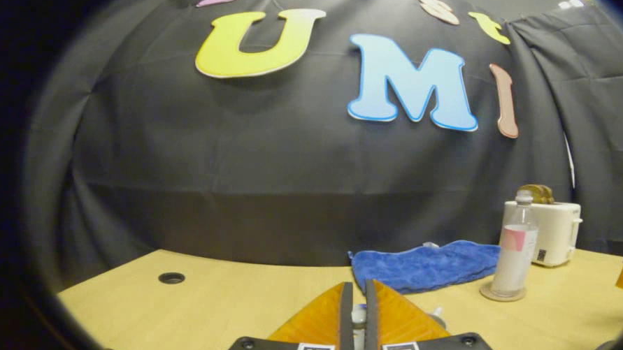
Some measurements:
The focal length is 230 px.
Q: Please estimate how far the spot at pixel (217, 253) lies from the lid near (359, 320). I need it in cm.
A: Roughly 47.8 cm.
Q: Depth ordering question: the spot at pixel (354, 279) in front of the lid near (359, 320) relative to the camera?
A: No.
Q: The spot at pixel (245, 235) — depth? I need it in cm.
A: Roughly 47.0 cm.
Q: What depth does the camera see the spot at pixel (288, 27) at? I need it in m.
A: Roughly 0.497 m.
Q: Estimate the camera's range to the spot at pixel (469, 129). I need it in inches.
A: Roughly 19.3 in.
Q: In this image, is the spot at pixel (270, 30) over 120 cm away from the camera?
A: No.
